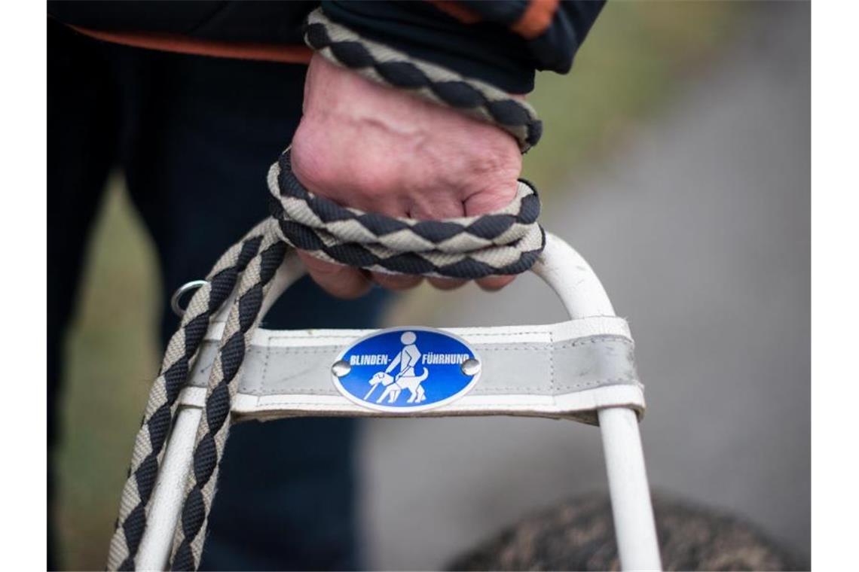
The distance between the lens and the blue oval badge is 60.3 cm.
The distance between the lens and the reflective strip on strap is 59.1 cm.
The distance between the lens and the point at (252, 107) is 75.1 cm.
The picture puts the point at (328, 208) at a depth of 59.5 cm.
The camera is separated from the point at (300, 405) by 59.9 cm.
The distance from the reflective strip on strap at (500, 388) to the blue oval badge at (407, 369) is 3.9 cm.
The picture puts the point at (395, 406) at a depth of 59.3 cm.
The actual distance between the point at (395, 406) and the point at (300, 405) is close to 3.8 cm.
